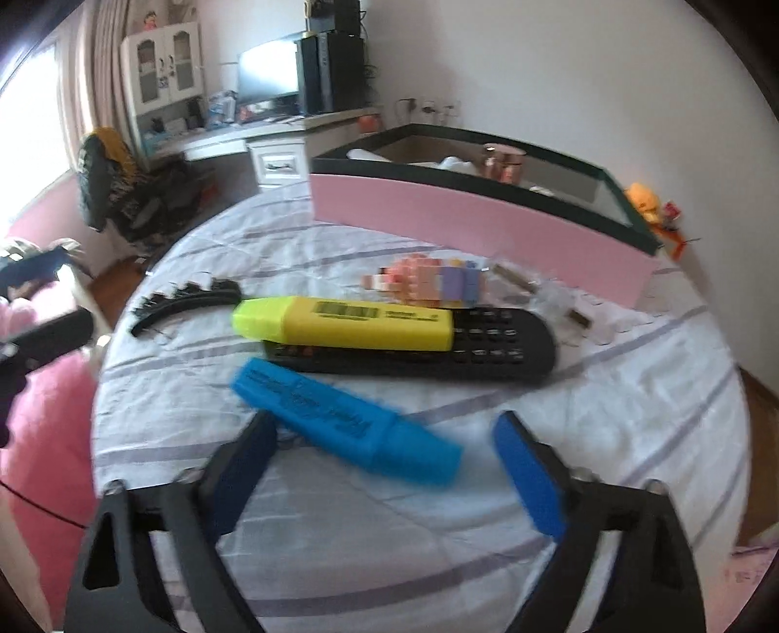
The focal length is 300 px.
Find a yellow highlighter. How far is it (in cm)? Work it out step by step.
Position in the image: (280, 319)
Edge pixels: (341, 347), (344, 301)
Span in the image = √((344 - 341)² + (347 - 301)²) = 46 px
True span ≈ 2.1 cm
Distance from the camera = focal length · true span / span in the image = 300 · 2.1 / 46 = 13.7 cm
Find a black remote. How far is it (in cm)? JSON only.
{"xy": [499, 344], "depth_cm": 13.1}
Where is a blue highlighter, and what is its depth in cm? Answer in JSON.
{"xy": [366, 434], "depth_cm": 10.0}
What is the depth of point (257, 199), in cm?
29.6
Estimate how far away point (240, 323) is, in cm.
13.5
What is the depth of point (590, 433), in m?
0.107
